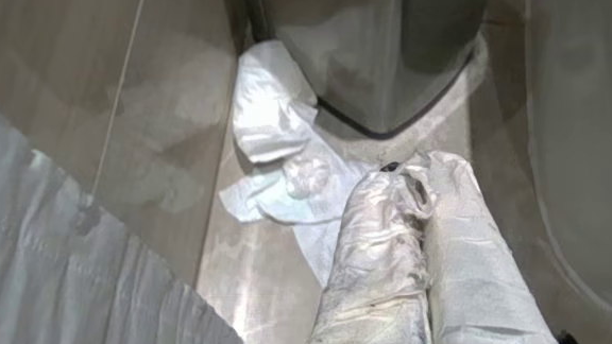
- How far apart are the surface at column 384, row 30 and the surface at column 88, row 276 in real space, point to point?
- 38.3 cm
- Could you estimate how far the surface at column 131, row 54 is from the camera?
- 51.1 cm
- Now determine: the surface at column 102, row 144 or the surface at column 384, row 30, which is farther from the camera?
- The surface at column 384, row 30
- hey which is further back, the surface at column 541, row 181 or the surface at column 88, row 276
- The surface at column 541, row 181
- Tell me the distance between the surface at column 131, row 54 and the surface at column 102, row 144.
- 7.5 cm
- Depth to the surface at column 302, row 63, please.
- 74.1 cm
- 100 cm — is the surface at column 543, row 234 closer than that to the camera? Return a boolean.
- True
